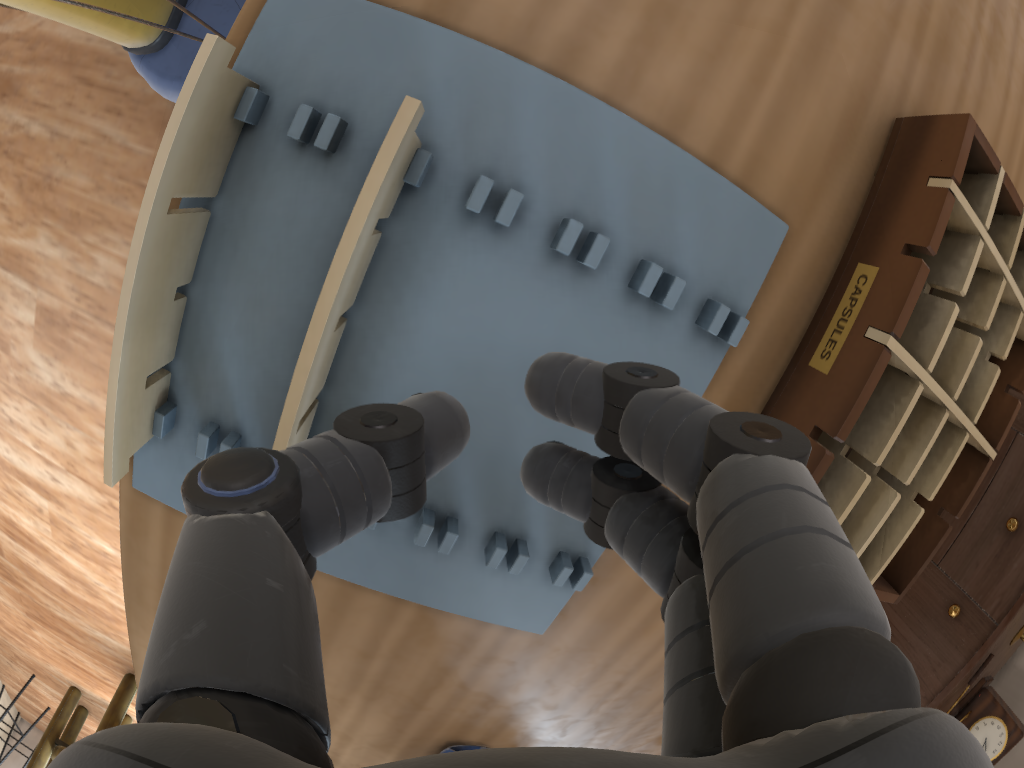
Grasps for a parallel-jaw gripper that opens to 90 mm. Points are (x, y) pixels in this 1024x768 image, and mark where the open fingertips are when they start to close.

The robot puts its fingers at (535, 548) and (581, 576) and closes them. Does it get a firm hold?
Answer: No

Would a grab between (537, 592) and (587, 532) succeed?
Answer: Yes

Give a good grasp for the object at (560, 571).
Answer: [[541, 584], [577, 540]]

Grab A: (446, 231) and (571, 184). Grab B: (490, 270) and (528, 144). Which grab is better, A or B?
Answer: B

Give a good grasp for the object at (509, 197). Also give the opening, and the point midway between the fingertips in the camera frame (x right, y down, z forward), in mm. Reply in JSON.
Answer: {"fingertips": [[496, 239], [517, 174]], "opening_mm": 32, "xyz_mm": [-2, -81, 213]}

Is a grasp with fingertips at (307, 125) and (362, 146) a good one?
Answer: No

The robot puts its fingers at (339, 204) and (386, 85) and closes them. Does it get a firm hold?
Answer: No

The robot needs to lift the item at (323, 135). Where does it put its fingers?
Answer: [[317, 183], [352, 89]]

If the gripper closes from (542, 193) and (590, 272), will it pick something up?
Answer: No

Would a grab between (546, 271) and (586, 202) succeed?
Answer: Yes

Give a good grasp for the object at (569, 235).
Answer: [[537, 284], [585, 184]]

